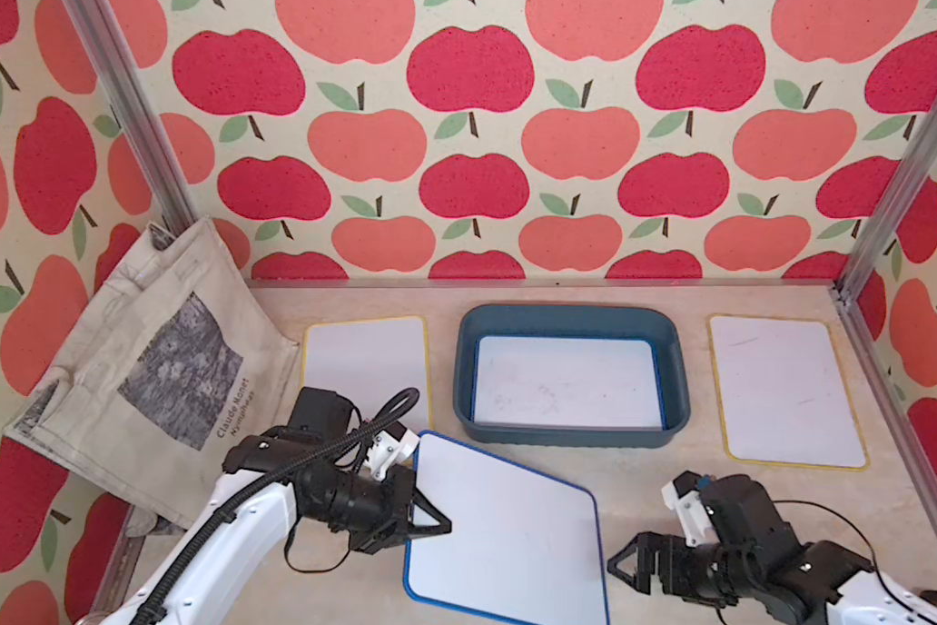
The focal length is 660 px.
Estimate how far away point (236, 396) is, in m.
0.99
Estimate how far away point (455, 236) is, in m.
1.20
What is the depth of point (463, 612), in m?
0.74
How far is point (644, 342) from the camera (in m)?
1.13
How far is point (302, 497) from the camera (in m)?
0.60
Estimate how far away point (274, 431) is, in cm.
67.1
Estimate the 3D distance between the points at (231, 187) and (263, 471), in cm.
69.2
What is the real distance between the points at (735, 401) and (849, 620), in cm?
53.4
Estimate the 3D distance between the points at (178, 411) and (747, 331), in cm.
92.6
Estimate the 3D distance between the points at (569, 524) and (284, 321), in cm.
60.8
